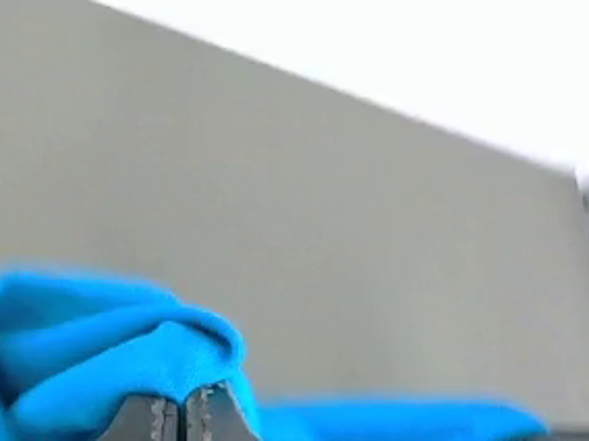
Along the camera's viewing axis, the surface at (237,326) is 61 centimeters out.
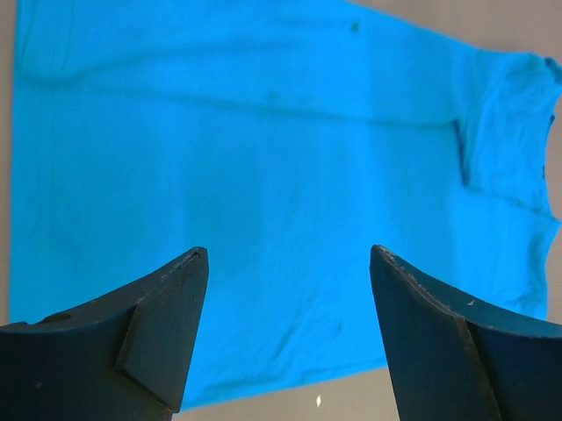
Along the camera's viewing axis, the surface at (335,78) is 31 centimeters out.
